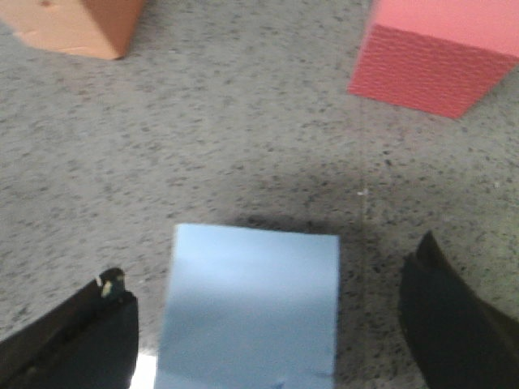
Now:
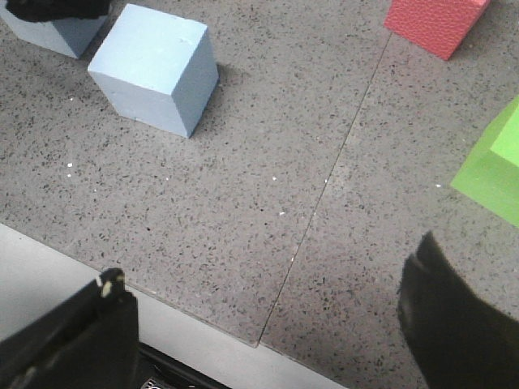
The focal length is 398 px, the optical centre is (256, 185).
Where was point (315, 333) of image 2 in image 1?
out of view
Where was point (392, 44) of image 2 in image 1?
[370, 117]
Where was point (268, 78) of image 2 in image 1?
hidden
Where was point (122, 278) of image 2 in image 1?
on the gripper
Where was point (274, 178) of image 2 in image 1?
out of view
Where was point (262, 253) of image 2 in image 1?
out of view
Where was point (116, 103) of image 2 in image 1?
out of view
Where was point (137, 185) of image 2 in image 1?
out of view
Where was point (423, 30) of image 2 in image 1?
[416, 92]
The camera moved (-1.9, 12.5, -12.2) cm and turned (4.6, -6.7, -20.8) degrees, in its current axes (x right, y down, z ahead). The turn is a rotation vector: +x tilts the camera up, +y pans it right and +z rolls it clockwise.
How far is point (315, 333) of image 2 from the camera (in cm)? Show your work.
Match in image 1: out of view, so can't triangulate
Estimated depth ≈ 25.5 cm
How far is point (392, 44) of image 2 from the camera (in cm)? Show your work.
Match in image 1: (370, 117)
Lens distortion: small
Corrected for the turn = (370, 117) rotated by (-4.6, 6.7, 20.8) degrees = (432, 202)
Disparity in y = 202 - 44 = 158 px
Pixels from centre = 202 - 185 = 17 px
Depth = (focal length · move down - pixels from centre · move ahead) / disparity = (398 · 12.5 - 17 · (-12.2)) / 158 = (4975 - (-207.4)) / 158 = 5182.4 / 158 = 32.8 cm
